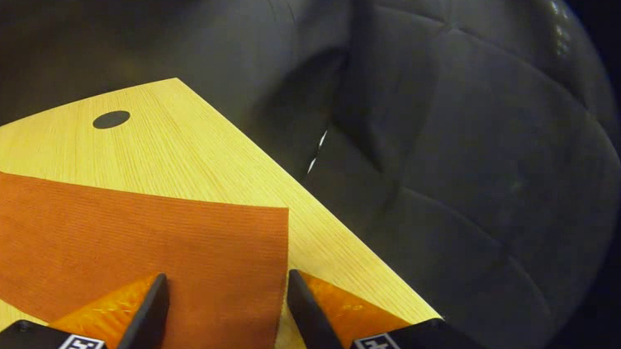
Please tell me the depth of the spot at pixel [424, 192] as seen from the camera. 58.8 cm
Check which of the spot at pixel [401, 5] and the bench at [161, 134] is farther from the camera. The spot at pixel [401, 5]
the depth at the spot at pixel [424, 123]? 52.4 cm
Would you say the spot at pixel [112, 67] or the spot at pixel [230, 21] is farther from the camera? The spot at pixel [230, 21]
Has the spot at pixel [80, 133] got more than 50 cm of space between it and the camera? No
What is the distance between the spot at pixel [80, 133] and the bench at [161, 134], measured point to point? 12.3 cm
